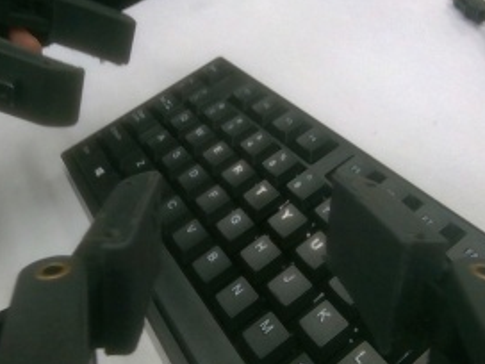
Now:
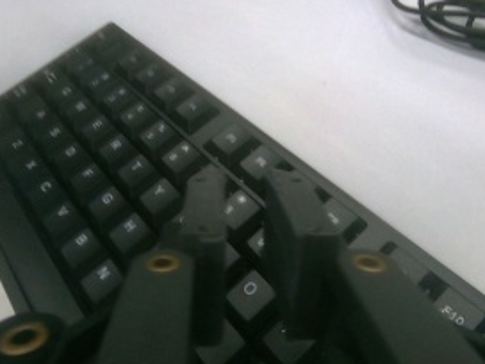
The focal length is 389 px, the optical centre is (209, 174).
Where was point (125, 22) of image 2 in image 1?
[230, 57]
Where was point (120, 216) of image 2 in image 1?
[249, 237]
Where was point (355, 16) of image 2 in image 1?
[460, 59]
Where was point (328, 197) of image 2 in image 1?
[464, 232]
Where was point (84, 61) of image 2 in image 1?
[199, 91]
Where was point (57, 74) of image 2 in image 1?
[174, 102]
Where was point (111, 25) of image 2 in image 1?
[221, 60]
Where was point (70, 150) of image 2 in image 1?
[193, 172]
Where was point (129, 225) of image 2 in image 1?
[259, 246]
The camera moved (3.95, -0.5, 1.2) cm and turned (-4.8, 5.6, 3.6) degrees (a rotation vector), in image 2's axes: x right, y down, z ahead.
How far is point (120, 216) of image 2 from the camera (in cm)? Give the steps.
Same point in image 1: (249, 237)
Lens distortion: small
Corrected for the turn = (249, 237) rotated by (4.8, -5.6, -3.6) degrees = (213, 202)
Disparity in x = 213 - 120 = 93 px
Pixels from centre = 213 - 209 = 4 px
Depth = (focal length * move right - pixels from centre * move ahead) / disparity = (389 * 3.95 - 4 * 1.2) / 93 = (1536.55 - 4.8) / 93 = 1531.75 / 93 = 16.5 cm
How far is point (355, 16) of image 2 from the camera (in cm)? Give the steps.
Same point in image 1: (460, 59)
Lens distortion: small
Corrected for the turn = (460, 59) rotated by (4.8, -5.6, -3.6) degrees = (407, 16)
Disparity in x = 407 - 355 = 52 px
Pixels from centre = 407 - 209 = 198 px
Depth = (focal length * move right - pixels from centre * move ahead) / disparity = (389 * 3.95 - 198 * 1.2) / 52 = (1536.55 - 237.6) / 52 = 1298.95 / 52 = 25.0 cm
